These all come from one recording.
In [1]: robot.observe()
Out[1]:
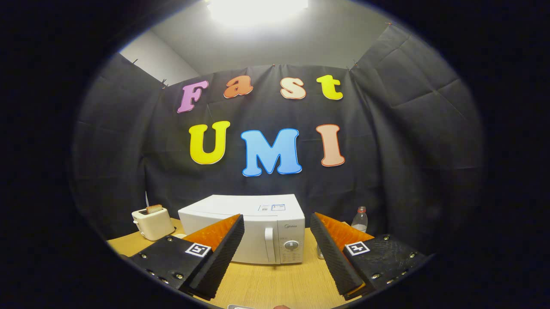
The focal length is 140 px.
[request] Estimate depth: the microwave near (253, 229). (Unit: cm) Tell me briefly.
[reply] Maybe 32.0cm.
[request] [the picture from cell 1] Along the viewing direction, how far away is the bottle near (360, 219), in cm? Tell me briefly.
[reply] Roughly 36.6cm.
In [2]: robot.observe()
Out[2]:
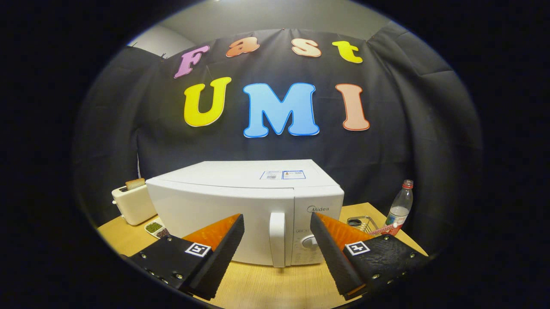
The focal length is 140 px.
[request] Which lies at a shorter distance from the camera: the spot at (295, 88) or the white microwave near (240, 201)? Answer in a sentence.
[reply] The white microwave near (240, 201) is the nearer one.
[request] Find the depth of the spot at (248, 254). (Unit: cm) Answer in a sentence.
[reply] It's about 21.1cm away.
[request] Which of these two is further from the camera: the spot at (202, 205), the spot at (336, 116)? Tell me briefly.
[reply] The spot at (336, 116).
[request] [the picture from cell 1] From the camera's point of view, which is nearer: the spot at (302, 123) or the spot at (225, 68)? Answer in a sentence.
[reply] The spot at (302, 123) is closer.
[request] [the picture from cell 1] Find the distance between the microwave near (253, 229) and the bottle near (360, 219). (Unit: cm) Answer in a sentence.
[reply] I'd say 33.5cm.
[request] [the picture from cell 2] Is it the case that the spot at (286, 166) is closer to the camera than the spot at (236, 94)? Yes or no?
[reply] yes
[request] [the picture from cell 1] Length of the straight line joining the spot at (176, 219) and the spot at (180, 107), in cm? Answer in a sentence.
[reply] It comes to 95.5cm.
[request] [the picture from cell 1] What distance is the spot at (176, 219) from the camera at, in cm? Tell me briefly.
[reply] Around 69.5cm.
